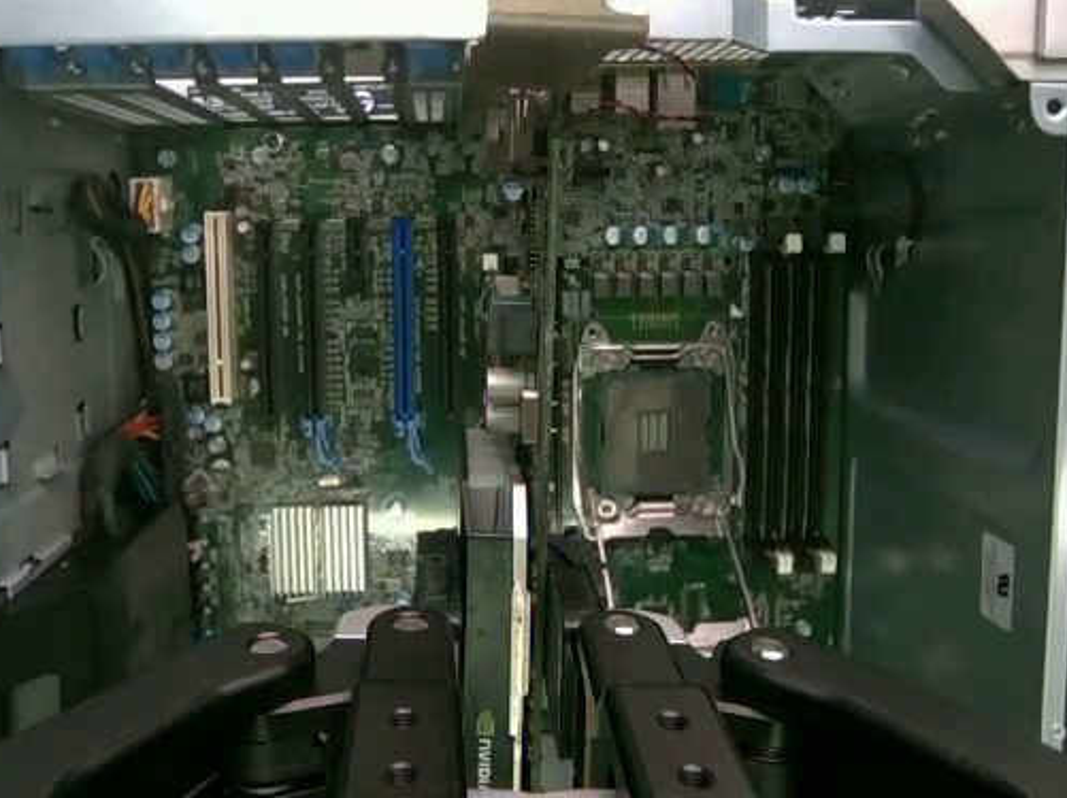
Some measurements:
**Tell me if the CPU socket located at column 654, row 420 would slide into a 30 mm opening without touching the sides.**
Nope.

